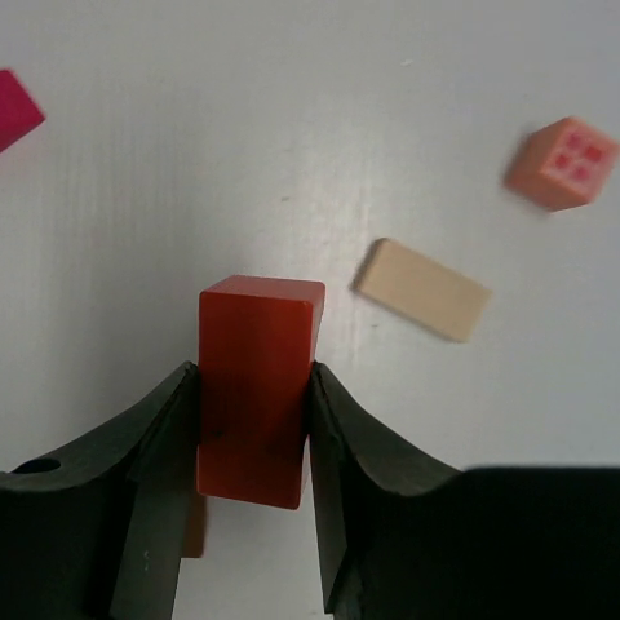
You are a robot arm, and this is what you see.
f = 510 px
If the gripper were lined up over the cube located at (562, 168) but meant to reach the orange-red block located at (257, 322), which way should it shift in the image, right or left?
left
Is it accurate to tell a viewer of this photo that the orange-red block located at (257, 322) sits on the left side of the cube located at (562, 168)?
yes
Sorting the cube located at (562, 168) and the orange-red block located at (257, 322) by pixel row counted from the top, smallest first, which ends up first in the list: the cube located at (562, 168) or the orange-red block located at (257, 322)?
the cube
